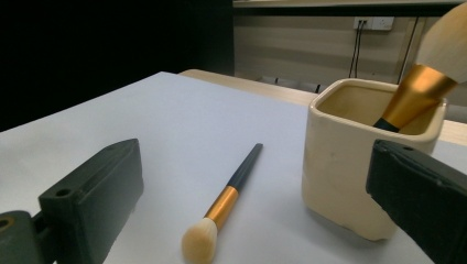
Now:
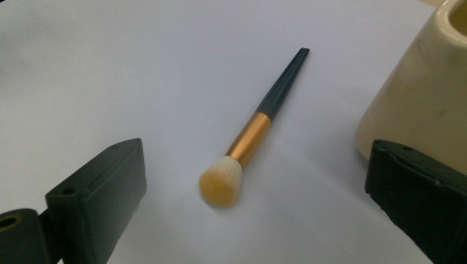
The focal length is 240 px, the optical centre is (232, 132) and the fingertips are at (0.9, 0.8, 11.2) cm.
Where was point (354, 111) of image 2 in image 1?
[297, 180]
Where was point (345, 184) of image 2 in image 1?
[302, 235]
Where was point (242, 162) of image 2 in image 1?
[217, 223]
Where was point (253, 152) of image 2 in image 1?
[226, 216]
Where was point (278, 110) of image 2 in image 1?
[243, 184]
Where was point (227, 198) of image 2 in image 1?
[206, 252]
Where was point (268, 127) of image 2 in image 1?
[236, 196]
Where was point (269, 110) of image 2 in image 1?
[236, 184]
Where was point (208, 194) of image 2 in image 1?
[190, 248]
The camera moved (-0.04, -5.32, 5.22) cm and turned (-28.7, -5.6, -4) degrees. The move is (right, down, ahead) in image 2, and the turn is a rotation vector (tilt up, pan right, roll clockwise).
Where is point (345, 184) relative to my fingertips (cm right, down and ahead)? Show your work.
In image 1: (302, 235)
Lens distortion: small
With the camera's turn undone = (302, 235) rotated by (28.7, 5.6, 4) degrees = (319, 115)
Parallax in y = 115 - 184 = -69 px
Pixels from centre = 115 - 132 = -17 px
Depth = (focal length × move down - pixels from centre × move ahead) / parallax = (240 × (-5.32) - (-17) × 5.22) / (-69) = (-1276.8 - (-88.74)) / (-69) = -1188.06 / (-69) = 17.2 cm
Right of the camera = (x - centre x) × depth / focal length = (345 - 232) × 17.2 / 240 = 8.1 cm
Down from the camera = (y - centre y) × depth / focal length = (184 - 132) × 17.2 / 240 = 3.7 cm
From the fingertips = (right, down, depth) - fingertips = (8.1, 3.7, 17.2) - (0.9, 0.8, 11.2) = (7.2, 2.9, 6.0) cm
Between the fingers? no
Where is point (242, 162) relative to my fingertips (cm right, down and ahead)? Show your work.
In image 1: (217, 223)
Lens distortion: small
With the camera's turn undone = (217, 223) rotated by (28.7, 5.6, 4) degrees = (239, 98)
Parallax in y = 98 - 162 = -64 px
Pixels from centre = 98 - 132 = -34 px
Depth = (focal length × move down - pixels from centre × move ahead) / parallax = (240 × (-5.32) - (-34) × 5.22) / (-64) = (-1276.8 - (-177.48)) / (-64) = -1099.32 / (-64) = 17.2 cm
Right of the camera = (x - centre x) × depth / focal length = (242 - 232) × 17.2 / 240 = 0.7 cm
Down from the camera = (y - centre y) × depth / focal length = (162 - 132) × 17.2 / 240 = 2.1 cm
From the fingertips = (right, down, depth) - fingertips = (0.7, 2.1, 17.2) - (0.9, 0.8, 11.2) = (-0.2, 1.3, 6.0) cm
Between the fingers? no
